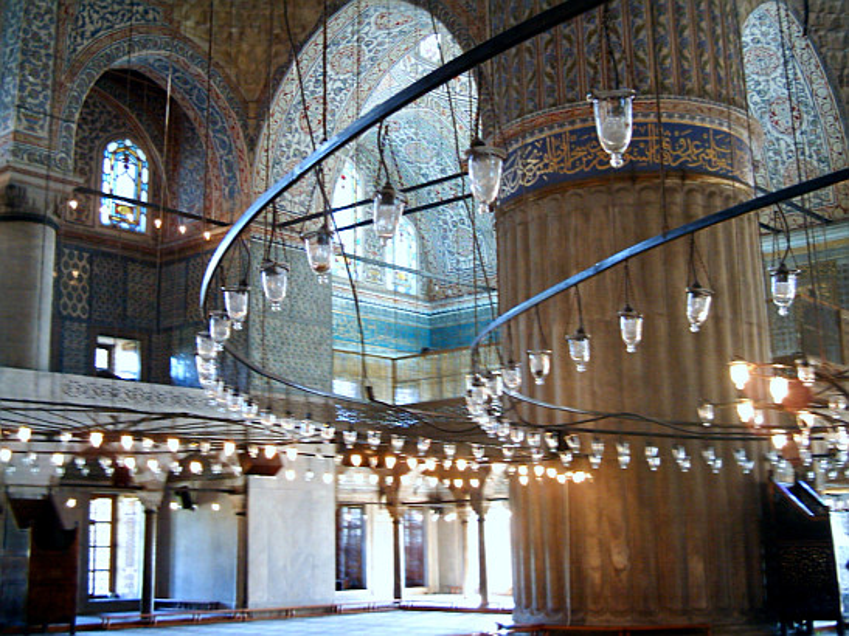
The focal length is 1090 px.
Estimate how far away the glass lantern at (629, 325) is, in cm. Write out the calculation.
Edges: (628, 303), (628, 352)
True span ≈ 26.6 cm
Span in the image = 352 - 303 = 49 px
Depth = focal length * true span / span in the image = 1090 * 26.6 / 49 = 591.7 cm
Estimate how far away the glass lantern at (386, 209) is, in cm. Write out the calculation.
Edges: (392, 186), (381, 241)
True span ≈ 18.4 cm
Span in the image = sqrt((392 - 381)^2 + (241 - 186)^2) = 56 px
Depth = focal length * true span / span in the image = 1090 * 18.4 / 56 = 358.1 cm
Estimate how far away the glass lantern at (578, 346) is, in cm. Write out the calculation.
Edges: (577, 329), (584, 371)
True span ≈ 26.2 cm
Span in the image = sqrt((584 - 577)^2 + (371 - 329)^2) = 43 px
Depth = focal length * true span / span in the image = 1090 * 26.2 / 43 = 664.1 cm
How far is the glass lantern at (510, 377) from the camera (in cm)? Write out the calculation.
Edges: (511, 360), (511, 390)
True span ≈ 19.7 cm
Span in the image = 390 - 360 = 30 px
Depth = focal length * true span / span in the image = 1090 * 19.7 / 30 = 715.8 cm
